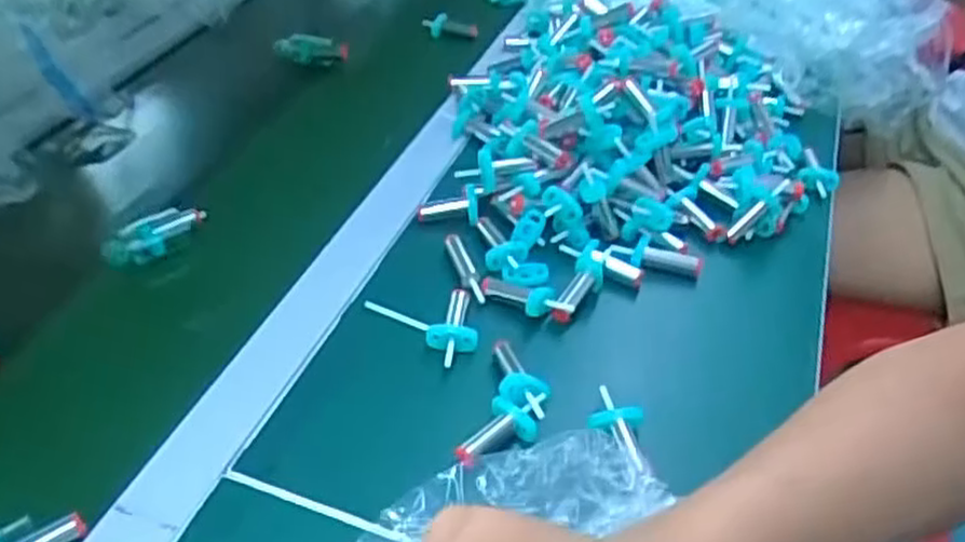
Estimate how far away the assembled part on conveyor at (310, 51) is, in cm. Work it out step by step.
Opposite edges: (273, 45), (348, 56)
True size ≈ 7.4 cm
Apparent size = √((348 - 273)² + (56 - 45)²) = 76 px
Focal length ≈ 800 px
Distance from the camera = focal length × true size / apparent size = 800 × 7.4 / 76 = 77.9 cm
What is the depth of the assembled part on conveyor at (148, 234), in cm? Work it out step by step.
Opposite edges: (103, 257), (207, 215)
True size ≈ 8.0 cm
Apparent size = √((207 - 103)² + (257 - 215)²) = 112 px
Distance from the camera = focal length × true size / apparent size = 800 × 8.0 / 112 = 57.1 cm
